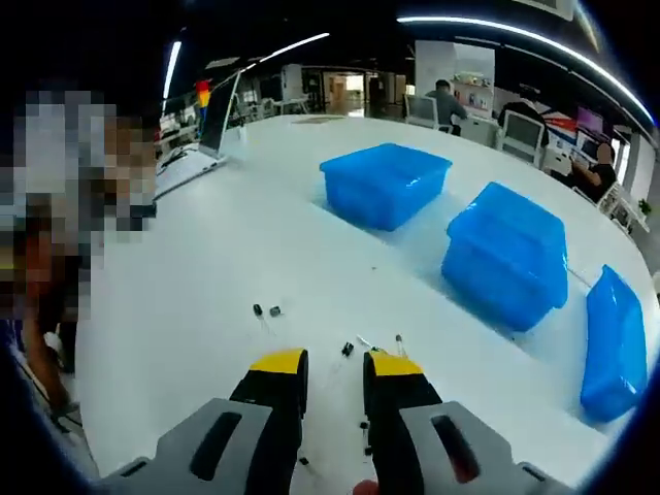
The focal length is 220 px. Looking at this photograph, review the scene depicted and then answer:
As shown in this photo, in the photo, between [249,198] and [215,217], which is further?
[249,198]

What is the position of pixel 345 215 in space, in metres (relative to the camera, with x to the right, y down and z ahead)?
(0.014, -0.043, 0.273)

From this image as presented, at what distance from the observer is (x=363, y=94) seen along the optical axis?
4218mm

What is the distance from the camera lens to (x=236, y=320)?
0.163 metres

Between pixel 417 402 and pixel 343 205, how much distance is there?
237 mm

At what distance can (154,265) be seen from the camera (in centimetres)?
21.7

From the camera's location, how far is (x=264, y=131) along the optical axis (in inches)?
33.28

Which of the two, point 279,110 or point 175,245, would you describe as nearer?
point 175,245

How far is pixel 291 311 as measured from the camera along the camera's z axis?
0.170 m

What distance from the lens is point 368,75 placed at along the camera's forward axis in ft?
12.856

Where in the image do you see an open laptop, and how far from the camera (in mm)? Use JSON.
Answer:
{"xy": [222, 113], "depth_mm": 449}

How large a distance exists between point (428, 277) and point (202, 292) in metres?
0.219

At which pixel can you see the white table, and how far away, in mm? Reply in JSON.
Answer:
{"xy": [206, 268], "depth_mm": 211}

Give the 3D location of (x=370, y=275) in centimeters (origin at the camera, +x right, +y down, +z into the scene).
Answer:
(3.3, 2.4, 19.6)

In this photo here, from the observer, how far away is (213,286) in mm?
192

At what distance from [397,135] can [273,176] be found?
0.477 meters

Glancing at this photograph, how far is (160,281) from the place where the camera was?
197mm

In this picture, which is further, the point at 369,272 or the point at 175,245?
the point at 175,245

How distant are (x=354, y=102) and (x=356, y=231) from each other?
17.026 ft
